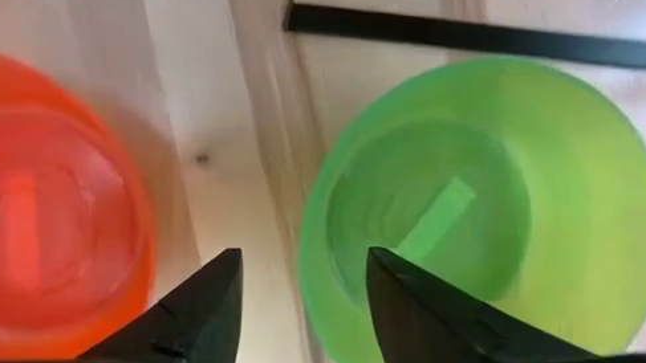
fingers to the orange bowl near (3, 232) forward along the approach axis (centimetres) ... 6.0
lateral move to align with the orange bowl near (3, 232) (centimetres; count left as positive) ... +11.8
the lime green bowl near (543, 239) distance along gripper axis (centimetres) ... 6.6
gripper lateral delta to the lime green bowl near (543, 239) (centimetres; count left as positive) ... -10.3
